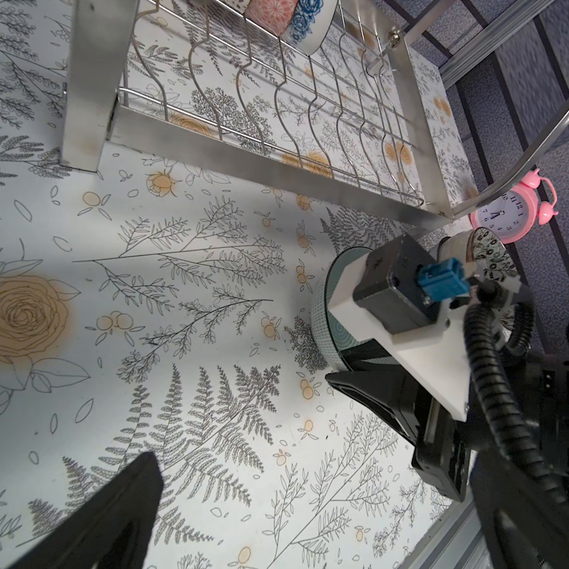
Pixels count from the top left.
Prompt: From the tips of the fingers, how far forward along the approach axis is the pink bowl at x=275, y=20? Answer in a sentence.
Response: The remaining forward travel before the fingers are even with the pink bowl at x=275, y=20 is 29.0 centimetres.

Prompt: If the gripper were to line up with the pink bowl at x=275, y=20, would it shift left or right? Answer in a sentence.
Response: To reach the pink bowl at x=275, y=20, the hand has to go left.

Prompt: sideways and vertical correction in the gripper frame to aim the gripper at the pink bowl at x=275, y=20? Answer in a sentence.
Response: It's 3.3 centimetres to the left and 15.5 centimetres up in the gripper's frame.

